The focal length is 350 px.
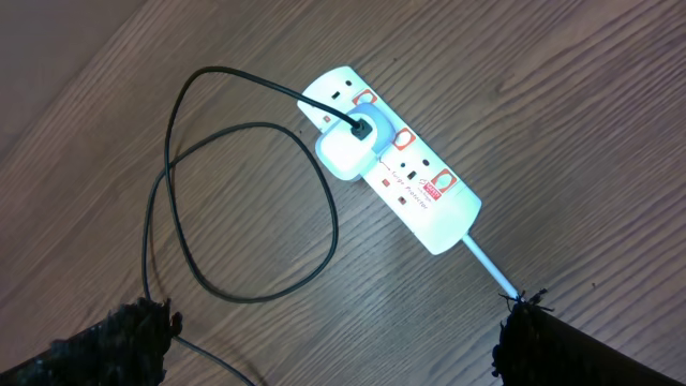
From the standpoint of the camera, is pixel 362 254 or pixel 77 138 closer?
pixel 362 254

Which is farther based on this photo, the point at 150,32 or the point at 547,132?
the point at 150,32

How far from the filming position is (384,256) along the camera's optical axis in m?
0.350

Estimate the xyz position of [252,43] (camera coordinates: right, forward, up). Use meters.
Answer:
(-0.101, 0.399, 0.170)

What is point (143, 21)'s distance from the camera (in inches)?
17.20

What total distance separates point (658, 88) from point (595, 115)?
5.3 centimetres

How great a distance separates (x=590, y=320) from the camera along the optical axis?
0.306 meters

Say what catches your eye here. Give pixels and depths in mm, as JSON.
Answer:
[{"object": "charger", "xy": [247, 204], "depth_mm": 388}, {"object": "white plug", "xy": [348, 147], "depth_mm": 304}, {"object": "socket", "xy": [402, 183], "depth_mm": 324}]

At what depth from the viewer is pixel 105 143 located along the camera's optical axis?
17.29 inches

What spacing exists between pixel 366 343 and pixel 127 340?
30.8 cm

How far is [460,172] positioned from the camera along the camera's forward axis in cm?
33.8

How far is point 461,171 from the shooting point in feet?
1.107

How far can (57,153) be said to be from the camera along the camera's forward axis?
45.7cm

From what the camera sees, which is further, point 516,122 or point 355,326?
point 355,326

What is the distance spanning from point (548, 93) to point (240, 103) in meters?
0.318

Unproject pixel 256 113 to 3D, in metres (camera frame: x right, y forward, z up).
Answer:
(-0.094, 0.392, 0.088)

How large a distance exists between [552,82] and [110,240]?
1.709 ft

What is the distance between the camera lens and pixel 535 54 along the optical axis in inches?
12.90
